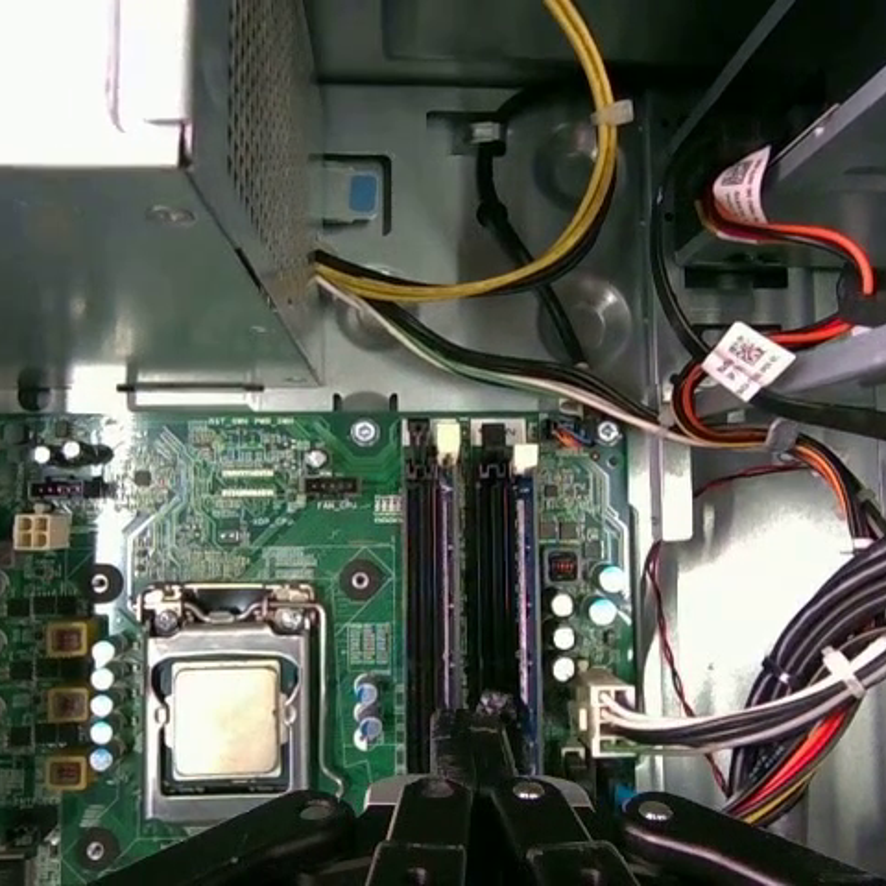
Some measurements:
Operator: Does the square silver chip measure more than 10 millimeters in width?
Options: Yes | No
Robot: Yes
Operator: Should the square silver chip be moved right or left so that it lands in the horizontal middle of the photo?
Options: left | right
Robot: right
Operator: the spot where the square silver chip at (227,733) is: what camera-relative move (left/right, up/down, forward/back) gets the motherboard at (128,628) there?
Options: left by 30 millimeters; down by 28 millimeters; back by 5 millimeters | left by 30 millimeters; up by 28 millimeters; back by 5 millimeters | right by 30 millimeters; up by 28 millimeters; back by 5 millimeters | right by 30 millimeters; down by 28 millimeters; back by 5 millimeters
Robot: right by 30 millimeters; down by 28 millimeters; back by 5 millimeters
